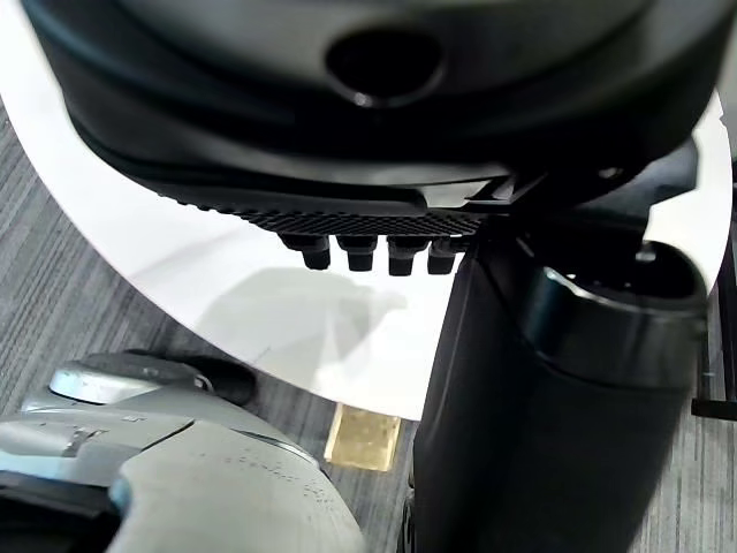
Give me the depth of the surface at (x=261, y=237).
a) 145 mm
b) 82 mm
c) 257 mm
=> c)
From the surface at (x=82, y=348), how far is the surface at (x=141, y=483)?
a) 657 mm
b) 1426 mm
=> a)
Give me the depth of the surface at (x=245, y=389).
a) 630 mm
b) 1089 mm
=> a)
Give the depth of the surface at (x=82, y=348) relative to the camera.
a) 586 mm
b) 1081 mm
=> a)
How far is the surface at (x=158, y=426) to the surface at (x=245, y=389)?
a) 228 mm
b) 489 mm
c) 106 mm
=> b)
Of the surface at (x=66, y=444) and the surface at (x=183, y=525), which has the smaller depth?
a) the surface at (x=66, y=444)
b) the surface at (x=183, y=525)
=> b)
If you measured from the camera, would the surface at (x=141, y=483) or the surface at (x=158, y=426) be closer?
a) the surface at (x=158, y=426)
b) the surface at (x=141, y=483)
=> b)
